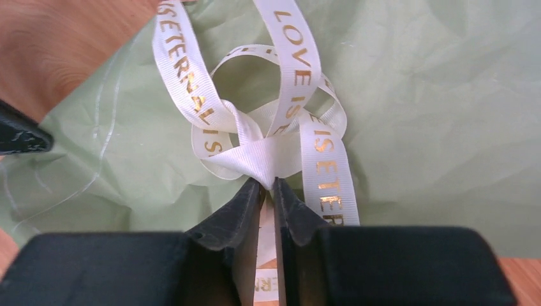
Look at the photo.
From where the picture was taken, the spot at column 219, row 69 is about 15.2 centimeters away.
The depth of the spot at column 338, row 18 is 15.9 centimeters.
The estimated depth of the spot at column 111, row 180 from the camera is 18.8 centimeters.
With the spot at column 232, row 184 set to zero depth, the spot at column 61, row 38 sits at 2.8 centimeters.
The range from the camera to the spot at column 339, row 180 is 13.8 centimeters.
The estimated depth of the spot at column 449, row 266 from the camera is 3.1 centimeters.
